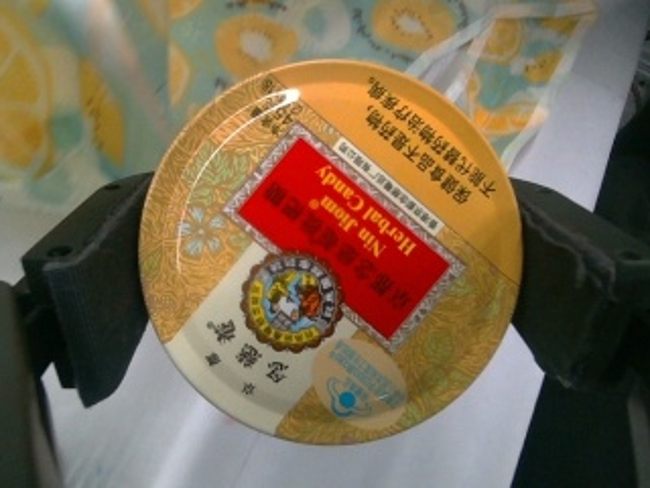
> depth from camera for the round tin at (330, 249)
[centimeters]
Roughly 8.0 cm.
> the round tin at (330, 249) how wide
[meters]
Roughly 0.071 m.
